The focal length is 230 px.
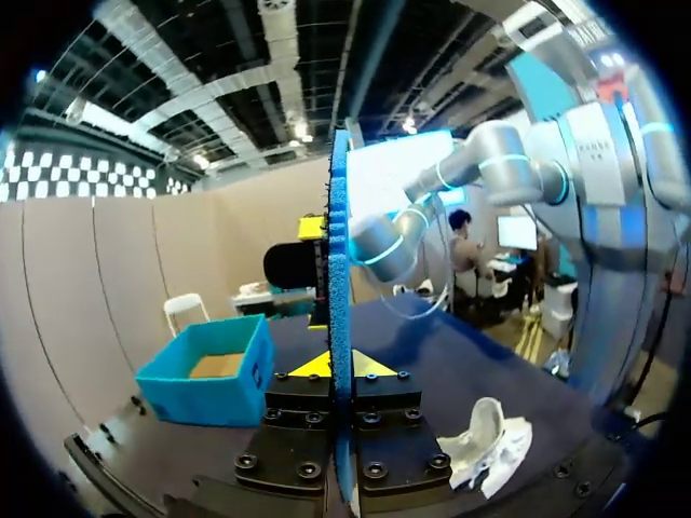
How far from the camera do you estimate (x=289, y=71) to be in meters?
3.298

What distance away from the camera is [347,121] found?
5605 millimetres

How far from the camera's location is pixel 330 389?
79 millimetres

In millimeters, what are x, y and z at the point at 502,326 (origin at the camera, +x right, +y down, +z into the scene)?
(1562, 609, 1789)

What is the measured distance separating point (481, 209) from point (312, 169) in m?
1.923

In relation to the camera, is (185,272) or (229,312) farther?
(229,312)

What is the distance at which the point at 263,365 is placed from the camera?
21.77 inches

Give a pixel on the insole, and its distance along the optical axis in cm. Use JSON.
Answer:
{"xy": [340, 302], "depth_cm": 7.9}

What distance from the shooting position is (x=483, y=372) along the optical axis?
0.428m

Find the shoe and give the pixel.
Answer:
(486, 437)

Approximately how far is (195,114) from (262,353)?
19.601 feet

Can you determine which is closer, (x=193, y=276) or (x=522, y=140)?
(x=522, y=140)

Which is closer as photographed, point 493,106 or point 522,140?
point 522,140

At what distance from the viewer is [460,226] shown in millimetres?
1882

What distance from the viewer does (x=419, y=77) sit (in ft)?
12.836

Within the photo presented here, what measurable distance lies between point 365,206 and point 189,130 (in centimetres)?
556.1

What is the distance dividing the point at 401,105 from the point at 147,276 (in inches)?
261.92

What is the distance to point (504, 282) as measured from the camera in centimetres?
174.7

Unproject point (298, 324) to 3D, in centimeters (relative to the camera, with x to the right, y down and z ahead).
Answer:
(-19.3, 25.7, 94.6)
